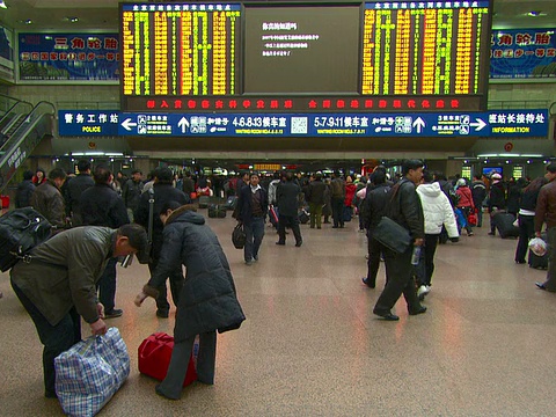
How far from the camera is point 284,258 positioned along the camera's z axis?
8.49 meters

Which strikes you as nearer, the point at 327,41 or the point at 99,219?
the point at 99,219

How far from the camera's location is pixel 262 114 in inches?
588

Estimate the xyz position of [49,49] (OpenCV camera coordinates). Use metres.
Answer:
(-10.56, -7.36, 20.95)

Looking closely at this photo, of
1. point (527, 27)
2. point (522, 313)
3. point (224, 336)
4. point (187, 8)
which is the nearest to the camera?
point (224, 336)

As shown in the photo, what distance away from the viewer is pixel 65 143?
1779 centimetres

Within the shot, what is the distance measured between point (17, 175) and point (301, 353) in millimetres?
16558

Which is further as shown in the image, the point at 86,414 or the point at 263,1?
the point at 263,1

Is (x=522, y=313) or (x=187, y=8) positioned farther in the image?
(x=187, y=8)

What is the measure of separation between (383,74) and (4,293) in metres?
12.5

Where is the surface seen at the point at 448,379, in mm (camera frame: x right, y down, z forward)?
(1276, 1281, 3597)

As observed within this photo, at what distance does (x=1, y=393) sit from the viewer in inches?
123

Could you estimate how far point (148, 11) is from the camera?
1421 centimetres

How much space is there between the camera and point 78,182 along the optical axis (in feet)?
17.7

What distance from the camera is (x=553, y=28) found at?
20922 mm

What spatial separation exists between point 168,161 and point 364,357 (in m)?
18.1

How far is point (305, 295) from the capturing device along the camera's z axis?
590 centimetres

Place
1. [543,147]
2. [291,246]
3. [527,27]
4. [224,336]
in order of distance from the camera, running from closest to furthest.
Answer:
[224,336] → [291,246] → [543,147] → [527,27]

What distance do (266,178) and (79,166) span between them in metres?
14.0

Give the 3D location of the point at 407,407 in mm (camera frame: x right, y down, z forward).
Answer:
(848, 1311, 3148)

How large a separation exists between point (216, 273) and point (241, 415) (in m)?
0.91

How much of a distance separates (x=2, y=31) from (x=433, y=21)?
17980mm

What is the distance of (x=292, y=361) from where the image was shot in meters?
3.82
